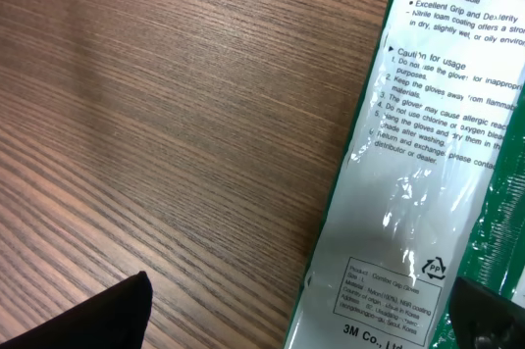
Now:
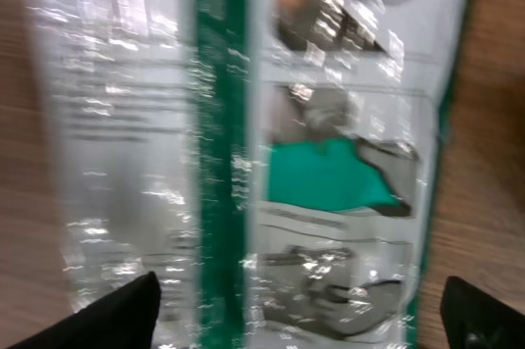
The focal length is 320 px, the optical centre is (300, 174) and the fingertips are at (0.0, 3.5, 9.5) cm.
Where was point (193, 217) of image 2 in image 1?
[456, 249]
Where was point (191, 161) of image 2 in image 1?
[477, 192]
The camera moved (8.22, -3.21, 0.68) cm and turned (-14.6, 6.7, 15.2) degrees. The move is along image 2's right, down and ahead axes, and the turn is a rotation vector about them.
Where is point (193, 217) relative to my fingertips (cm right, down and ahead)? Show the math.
Same point in image 1: (456, 249)
Lens distortion: small
Corrected for the turn = (456, 249) rotated by (14.6, -6.7, -15.2) degrees = (414, 129)
Parallax in x = 414 - 193 = 221 px
Pixels from centre = 414 - 300 = 114 px
Depth = (focal length · move right - pixels from centre · move ahead) / parallax = (320 · 8.22 - 114 · 0.68) / 221 = (2630.4 - 77.52) / 221 = 2552.88 / 221 = 11.6 cm
Right of the camera = (x - centre x) · depth / focal length = (193 - 300) · 11.6 / 320 = -3.9 cm
Down from the camera = (y - centre y) · depth / focal length = (217 - 174) · 11.6 / 320 = 1.6 cm
From the fingertips = (right, down, depth) - fingertips = (-3.9, 1.6, 11.6) - (0.0, 3.5, 9.5) = (-3.9, -1.9, 2.1) cm
Would the fingertips close on that exact spot? no
